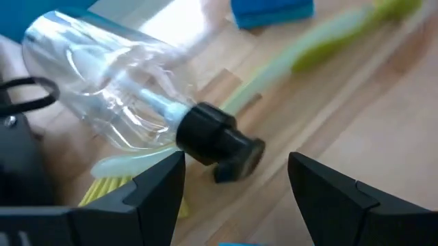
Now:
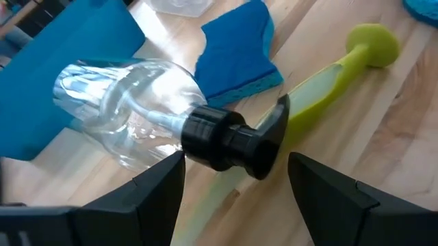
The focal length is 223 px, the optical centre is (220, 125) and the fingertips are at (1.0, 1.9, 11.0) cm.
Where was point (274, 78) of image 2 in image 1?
[306, 10]
